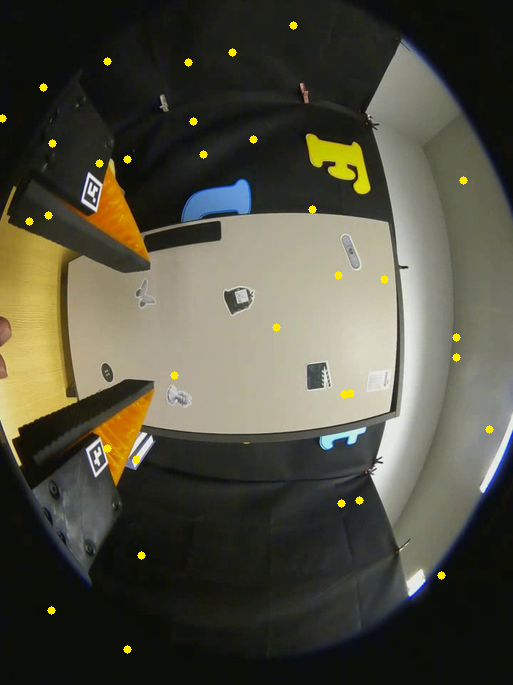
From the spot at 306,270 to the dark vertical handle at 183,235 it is 22 cm.
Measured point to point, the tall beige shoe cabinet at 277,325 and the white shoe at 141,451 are 58 cm apart.
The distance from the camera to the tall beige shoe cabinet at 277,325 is 34 cm.
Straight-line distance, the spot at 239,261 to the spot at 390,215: 94 cm.
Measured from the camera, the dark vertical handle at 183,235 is 31 cm away.
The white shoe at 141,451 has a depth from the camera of 55 cm.
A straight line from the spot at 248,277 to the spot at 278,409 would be 21 cm long.
